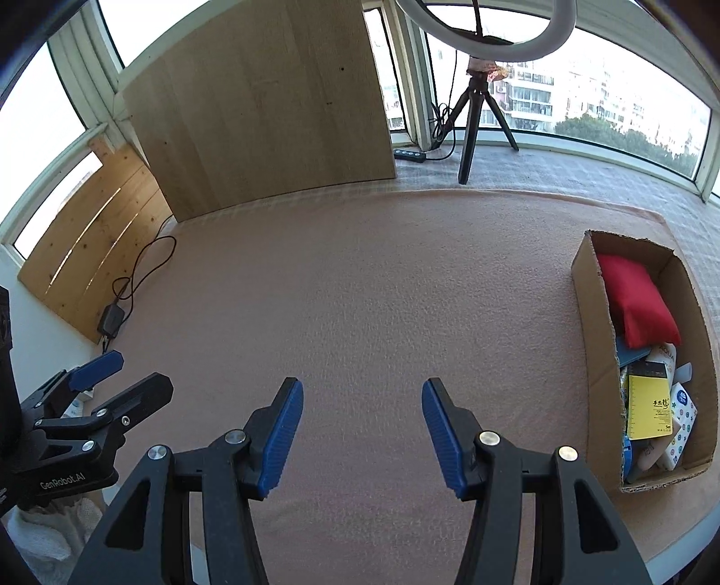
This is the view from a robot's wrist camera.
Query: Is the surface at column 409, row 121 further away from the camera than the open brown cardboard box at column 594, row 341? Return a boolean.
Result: true
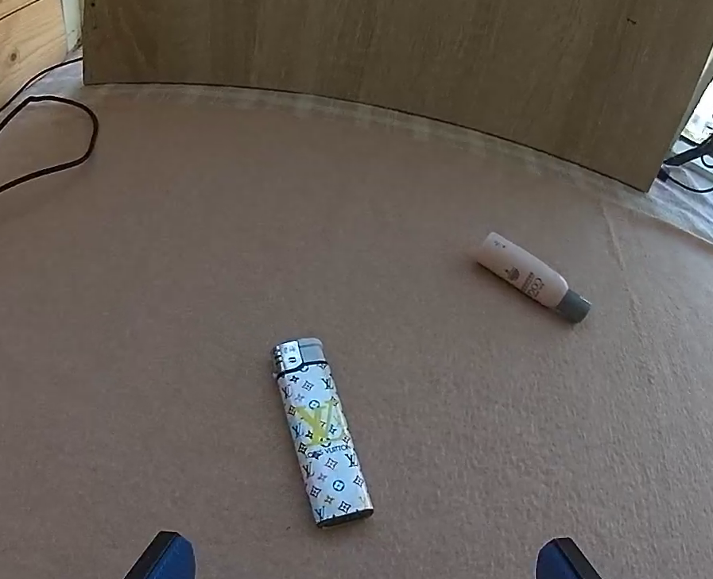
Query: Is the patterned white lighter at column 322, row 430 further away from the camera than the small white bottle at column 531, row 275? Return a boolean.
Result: false
